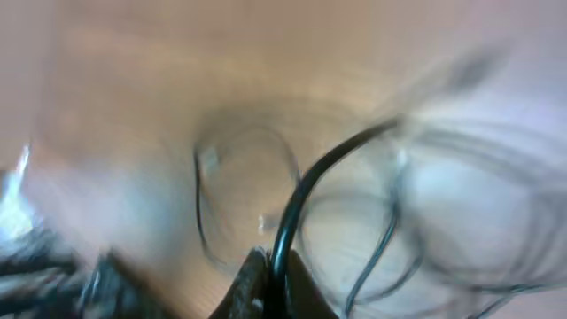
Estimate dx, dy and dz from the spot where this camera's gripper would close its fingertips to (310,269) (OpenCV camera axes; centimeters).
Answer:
(3.4, 9.4, 23.7)

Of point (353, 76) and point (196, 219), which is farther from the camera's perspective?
point (196, 219)

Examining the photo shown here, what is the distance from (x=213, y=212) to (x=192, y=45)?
28.3 cm

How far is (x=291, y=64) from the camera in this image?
0.386 metres

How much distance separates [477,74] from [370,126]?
11.2 centimetres

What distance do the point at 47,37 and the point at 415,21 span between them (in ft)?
2.796

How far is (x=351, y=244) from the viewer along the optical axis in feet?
1.030

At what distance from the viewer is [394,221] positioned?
0.297 m

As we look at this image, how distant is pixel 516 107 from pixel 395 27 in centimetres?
14.9

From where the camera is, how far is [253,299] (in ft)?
0.205

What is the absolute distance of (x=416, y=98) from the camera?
11.99 inches

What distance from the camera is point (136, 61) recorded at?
55.7cm

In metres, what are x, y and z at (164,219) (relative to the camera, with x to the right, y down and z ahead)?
(-0.186, 0.098, 0.456)

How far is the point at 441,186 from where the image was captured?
0.281 m

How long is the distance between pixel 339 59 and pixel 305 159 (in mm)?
129

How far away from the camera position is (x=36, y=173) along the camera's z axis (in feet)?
2.258

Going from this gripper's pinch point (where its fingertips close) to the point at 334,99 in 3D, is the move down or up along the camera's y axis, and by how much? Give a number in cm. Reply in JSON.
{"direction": "up", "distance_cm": 10.6}

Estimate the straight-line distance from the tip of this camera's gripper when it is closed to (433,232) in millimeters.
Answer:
240

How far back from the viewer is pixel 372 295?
296 millimetres

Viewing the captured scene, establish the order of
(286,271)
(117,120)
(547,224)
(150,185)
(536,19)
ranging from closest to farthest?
(286,271), (547,224), (536,19), (150,185), (117,120)

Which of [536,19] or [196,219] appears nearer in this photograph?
[536,19]

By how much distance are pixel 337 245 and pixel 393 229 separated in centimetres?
6.3

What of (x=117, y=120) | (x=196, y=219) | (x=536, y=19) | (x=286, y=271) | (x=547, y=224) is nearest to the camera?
(x=286, y=271)

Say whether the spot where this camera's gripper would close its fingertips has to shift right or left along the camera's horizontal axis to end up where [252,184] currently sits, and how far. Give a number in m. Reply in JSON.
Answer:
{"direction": "left", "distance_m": 0.037}

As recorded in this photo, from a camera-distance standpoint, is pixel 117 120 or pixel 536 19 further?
pixel 117 120

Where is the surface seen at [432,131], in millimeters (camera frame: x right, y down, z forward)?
(155, -27, 292)

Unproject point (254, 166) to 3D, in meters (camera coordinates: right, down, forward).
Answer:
(-0.035, 0.011, 0.389)
